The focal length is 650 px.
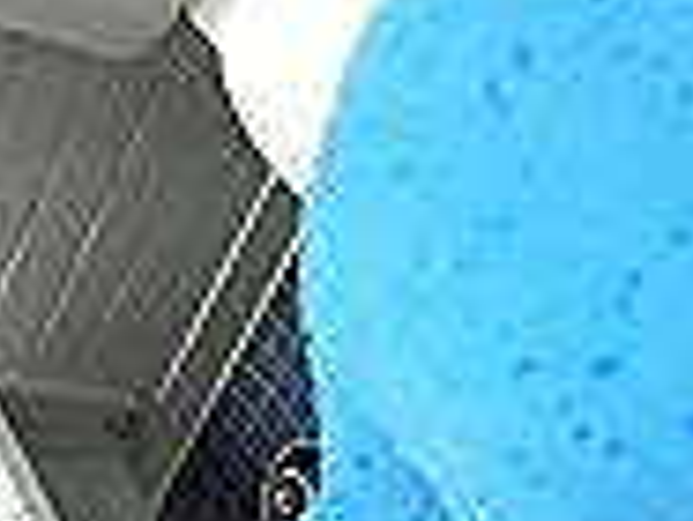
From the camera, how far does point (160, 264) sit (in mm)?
1039

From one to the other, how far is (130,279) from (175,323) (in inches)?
5.21

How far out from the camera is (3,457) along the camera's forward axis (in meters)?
0.836

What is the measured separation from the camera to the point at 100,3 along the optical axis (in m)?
0.614

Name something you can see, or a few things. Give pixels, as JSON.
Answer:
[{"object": "blue sponge", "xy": [666, 241]}]

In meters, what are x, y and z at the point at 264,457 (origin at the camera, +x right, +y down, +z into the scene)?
(-0.139, 0.342, 1.150)

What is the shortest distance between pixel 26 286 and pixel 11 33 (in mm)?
342

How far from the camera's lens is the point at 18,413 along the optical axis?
982 mm

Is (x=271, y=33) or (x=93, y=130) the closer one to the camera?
(x=271, y=33)

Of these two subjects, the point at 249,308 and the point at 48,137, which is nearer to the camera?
the point at 48,137

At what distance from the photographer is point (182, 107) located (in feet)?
3.024

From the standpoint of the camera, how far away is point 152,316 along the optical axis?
1.083m

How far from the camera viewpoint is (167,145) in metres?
0.940

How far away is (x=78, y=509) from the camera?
1.002 m

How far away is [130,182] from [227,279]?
10.05 inches

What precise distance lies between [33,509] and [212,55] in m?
0.600

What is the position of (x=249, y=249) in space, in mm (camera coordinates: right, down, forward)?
(-159, -19, 1117)

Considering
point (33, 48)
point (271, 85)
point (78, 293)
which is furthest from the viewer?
point (78, 293)
